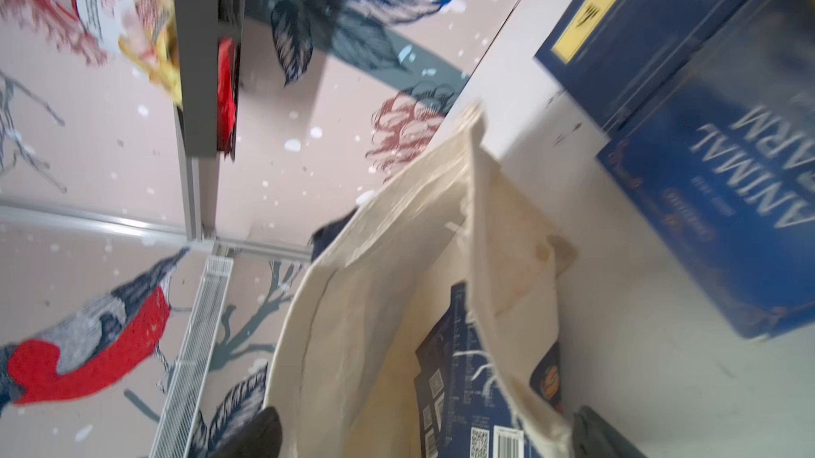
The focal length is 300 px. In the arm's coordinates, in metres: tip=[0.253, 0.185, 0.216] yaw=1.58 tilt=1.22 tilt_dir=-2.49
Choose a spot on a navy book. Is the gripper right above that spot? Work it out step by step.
Navy book: pixel (732, 161)
Spot straight below the gripper: (706, 404)
Offset right in the image ≈ 0.061 m
Offset up in the image ≈ 0.118 m
Image right, in the arm's axes = (cos(yaw), sin(yaw)) = (cos(1.58), sin(1.58)) = (-0.009, 1.000)
Image up, in the arm's axes = (-sin(yaw), cos(yaw)) = (-1.000, -0.009)
Move = offset right × image right + offset up × image up = 0.061 × (-0.009, 1.000) + 0.118 × (-1.000, -0.009) = (-0.119, 0.060) m
New position = tip + move = (0.253, 0.185) + (-0.119, 0.060) = (0.134, 0.245) m
Length of the move = √((-0.119)² + 0.060²) = 0.133 m
Lined up (within 0.02 m)? 0.133 ≥ 0.02, so no
